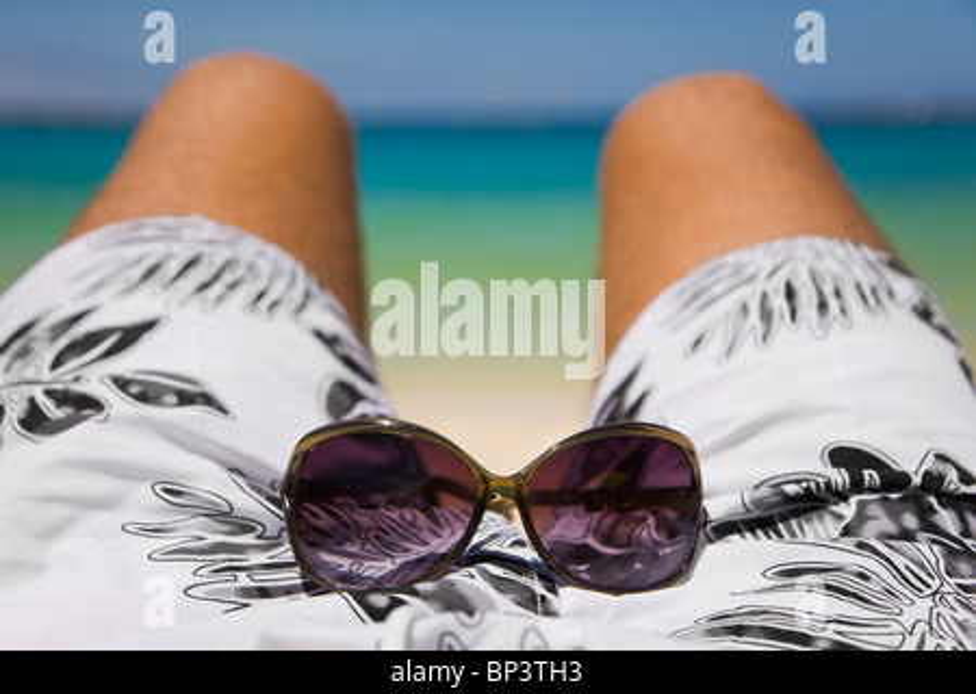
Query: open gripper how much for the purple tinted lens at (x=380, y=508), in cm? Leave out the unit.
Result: 6.5
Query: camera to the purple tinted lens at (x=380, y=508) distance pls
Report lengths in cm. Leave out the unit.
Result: 57.4
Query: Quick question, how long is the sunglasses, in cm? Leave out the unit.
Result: 14.4
